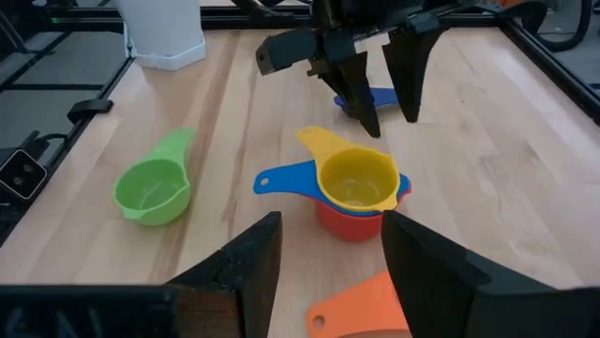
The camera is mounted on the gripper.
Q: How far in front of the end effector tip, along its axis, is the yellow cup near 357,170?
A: 19.2 centimetres.
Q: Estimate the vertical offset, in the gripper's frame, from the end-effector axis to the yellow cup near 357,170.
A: Down by 5.3 centimetres.
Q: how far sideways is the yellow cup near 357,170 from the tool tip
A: Right by 4.6 centimetres.
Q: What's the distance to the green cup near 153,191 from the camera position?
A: 33.6 centimetres.
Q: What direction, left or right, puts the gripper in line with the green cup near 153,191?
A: Left.
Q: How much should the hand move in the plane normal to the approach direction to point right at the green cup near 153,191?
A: Left by 17.7 centimetres, then down by 8.5 centimetres.
